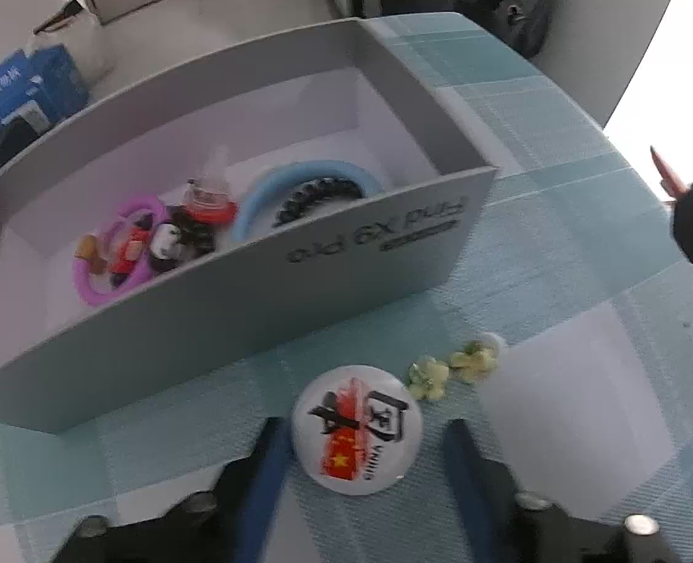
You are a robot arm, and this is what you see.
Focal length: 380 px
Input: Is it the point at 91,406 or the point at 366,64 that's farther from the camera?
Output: the point at 366,64
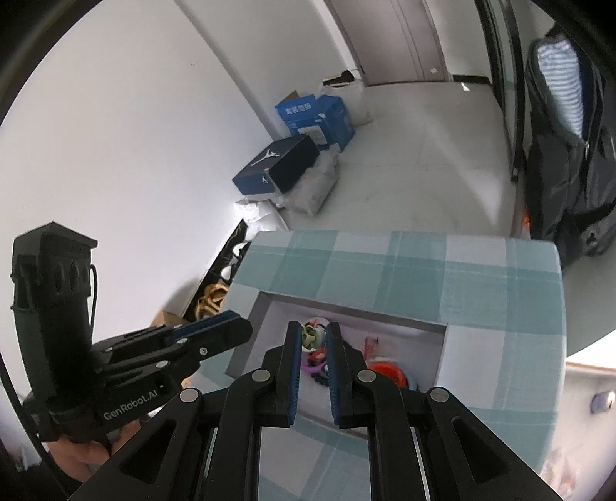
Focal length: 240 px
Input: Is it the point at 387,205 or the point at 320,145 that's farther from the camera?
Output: the point at 320,145
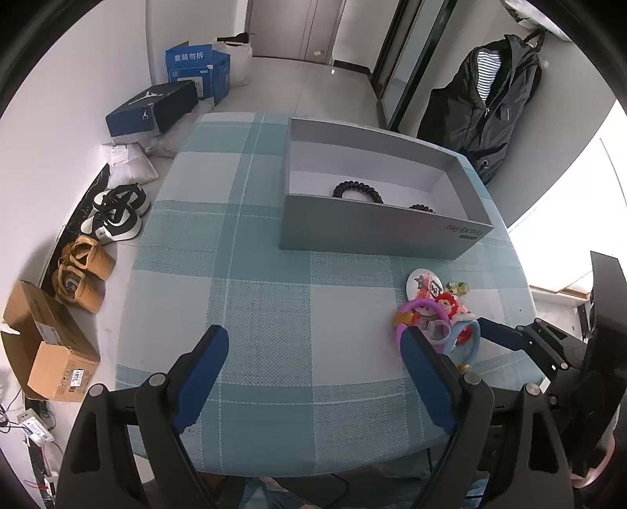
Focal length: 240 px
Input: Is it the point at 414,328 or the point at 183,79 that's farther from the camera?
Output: the point at 183,79
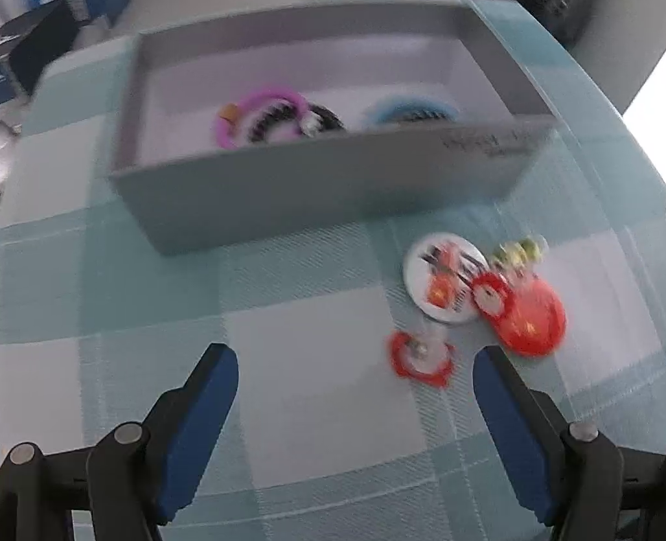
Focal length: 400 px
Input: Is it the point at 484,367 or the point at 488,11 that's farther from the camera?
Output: the point at 488,11
